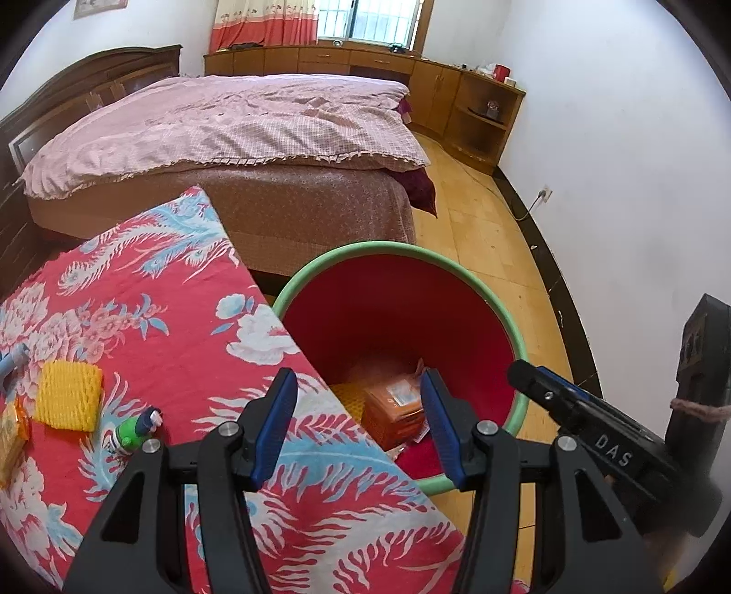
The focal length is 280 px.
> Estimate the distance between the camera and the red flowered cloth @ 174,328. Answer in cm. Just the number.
17.9
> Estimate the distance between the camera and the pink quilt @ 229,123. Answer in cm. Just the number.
60.8
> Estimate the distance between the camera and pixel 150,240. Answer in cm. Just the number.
23.6
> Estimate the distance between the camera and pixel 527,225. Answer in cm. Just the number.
141.1
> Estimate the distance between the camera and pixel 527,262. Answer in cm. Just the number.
127.8
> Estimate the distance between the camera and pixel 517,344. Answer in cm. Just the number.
23.5
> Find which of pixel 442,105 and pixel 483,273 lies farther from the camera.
pixel 442,105
